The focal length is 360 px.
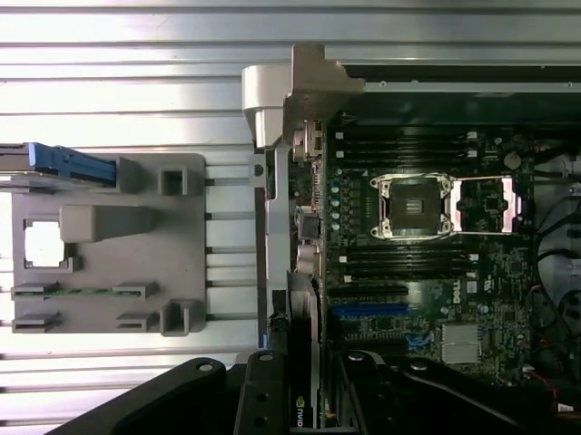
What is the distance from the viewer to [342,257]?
0.385 meters

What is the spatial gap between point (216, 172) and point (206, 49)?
0.471ft

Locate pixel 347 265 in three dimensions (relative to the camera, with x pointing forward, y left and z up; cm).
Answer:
(40.0, -6.4, -4.9)

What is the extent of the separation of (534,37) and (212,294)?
49.2 cm

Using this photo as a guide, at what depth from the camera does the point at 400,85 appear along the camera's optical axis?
0.252 meters

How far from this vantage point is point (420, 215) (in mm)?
404

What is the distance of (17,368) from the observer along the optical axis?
41.7cm

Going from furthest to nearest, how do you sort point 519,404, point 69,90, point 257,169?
point 69,90 → point 257,169 → point 519,404

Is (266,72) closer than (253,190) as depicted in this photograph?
Yes

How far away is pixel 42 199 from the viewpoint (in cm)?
40.1

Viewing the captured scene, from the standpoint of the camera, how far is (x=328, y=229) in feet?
1.320

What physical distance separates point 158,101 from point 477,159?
373 mm

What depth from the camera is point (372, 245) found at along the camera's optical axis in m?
0.405

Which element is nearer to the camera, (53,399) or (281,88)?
(281,88)

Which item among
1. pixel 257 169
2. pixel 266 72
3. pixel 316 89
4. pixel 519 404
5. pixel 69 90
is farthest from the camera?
pixel 69 90

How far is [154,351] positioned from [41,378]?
5.43 inches

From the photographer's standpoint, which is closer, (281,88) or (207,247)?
(281,88)

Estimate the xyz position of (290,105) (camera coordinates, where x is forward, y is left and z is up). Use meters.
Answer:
(0.129, 0.000, 0.042)

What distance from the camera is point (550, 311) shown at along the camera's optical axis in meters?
0.417

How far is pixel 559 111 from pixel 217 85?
13.91 inches

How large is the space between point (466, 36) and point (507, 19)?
5.4cm

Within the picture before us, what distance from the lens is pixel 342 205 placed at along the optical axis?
1.317 ft

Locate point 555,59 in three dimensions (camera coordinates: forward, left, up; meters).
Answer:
(0.425, -0.319, 0.195)
